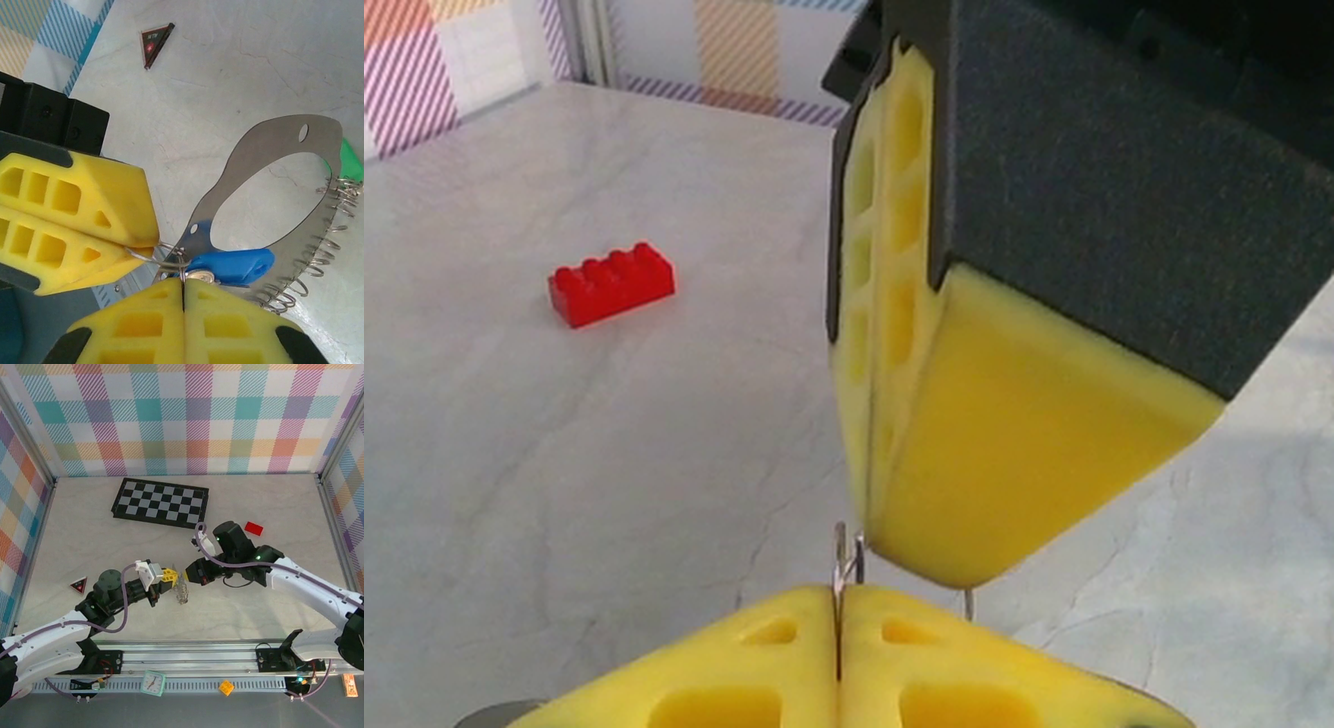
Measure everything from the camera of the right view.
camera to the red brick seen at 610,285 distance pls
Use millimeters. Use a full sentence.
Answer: Seen from the camera, the red brick seen at 610,285 lies at a depth of 488 millimeters.
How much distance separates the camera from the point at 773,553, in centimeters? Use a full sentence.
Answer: From the lens, the point at 773,553 is about 36 centimeters away.
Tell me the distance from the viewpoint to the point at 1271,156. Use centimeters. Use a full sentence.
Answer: The point at 1271,156 lies at roughly 10 centimeters from the camera.
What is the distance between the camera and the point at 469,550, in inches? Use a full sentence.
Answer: The camera sees the point at 469,550 at a depth of 14 inches.
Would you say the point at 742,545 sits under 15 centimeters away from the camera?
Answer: No.
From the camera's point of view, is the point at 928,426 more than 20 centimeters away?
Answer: No.
